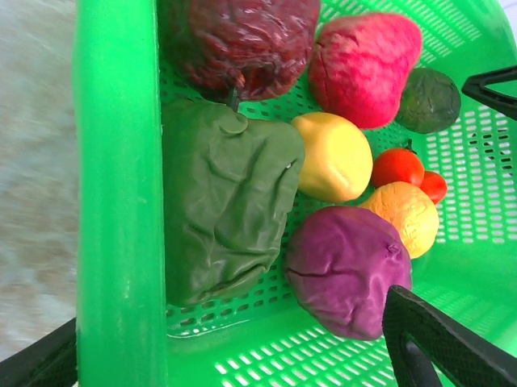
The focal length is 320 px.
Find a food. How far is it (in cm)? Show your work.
Location: (347, 254)
Endpoints: (315, 317), (380, 217)
Span in pixels = sqrt((380 - 315)^2 + (317 - 217)^2) = 119 px
Physical span ≈ 6.8 cm
Distance = focal length * physical span / span in pixels = 320 * 6.8 / 119 = 18.3 cm
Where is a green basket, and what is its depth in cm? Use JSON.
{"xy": [255, 339], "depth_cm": 17.0}
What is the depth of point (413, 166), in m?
0.246
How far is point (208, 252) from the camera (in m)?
0.114
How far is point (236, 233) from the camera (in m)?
0.119
